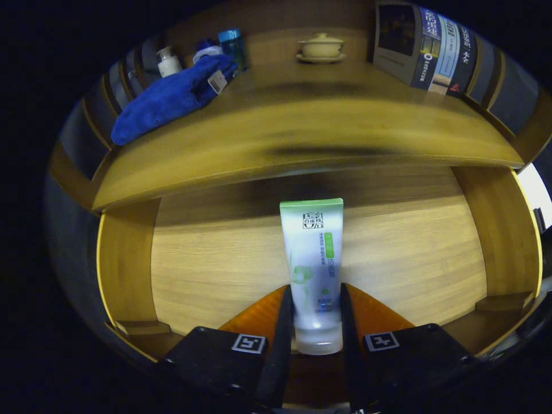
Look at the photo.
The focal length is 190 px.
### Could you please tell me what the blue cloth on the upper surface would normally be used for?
Drying or wiping things

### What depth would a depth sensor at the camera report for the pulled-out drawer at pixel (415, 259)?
0.166 metres

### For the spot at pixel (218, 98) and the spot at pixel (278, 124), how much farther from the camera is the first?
0.063 metres

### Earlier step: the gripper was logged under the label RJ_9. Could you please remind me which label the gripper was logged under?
The gripper was logged under the label RJ_9.

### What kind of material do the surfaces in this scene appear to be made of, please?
Light-coloured wood

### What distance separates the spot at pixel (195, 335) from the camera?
0.061 metres

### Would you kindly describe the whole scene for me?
A gripper with two dark, marker-tagged sides is at a pale green and white tube in front of an open wooden compartment. On the wooden surface above are a blue cloth, some bottles, a small lidded pot on a saucer, and a row of books. The view is through a wide, rounded lens with dark edges.

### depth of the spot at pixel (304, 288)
0.115 metres

